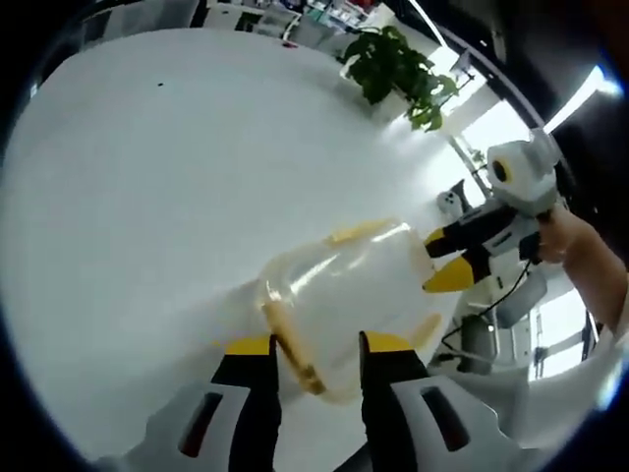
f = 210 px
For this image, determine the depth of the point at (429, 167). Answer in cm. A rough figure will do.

62 centimetres

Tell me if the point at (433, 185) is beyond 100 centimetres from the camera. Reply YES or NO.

NO

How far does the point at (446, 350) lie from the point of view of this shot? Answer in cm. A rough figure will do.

107 centimetres

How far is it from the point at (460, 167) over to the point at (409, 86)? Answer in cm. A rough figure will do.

98 centimetres

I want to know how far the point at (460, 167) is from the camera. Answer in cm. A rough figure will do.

111 centimetres

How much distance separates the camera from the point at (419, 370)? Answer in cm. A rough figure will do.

6 centimetres

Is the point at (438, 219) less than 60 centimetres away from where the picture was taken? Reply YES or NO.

YES

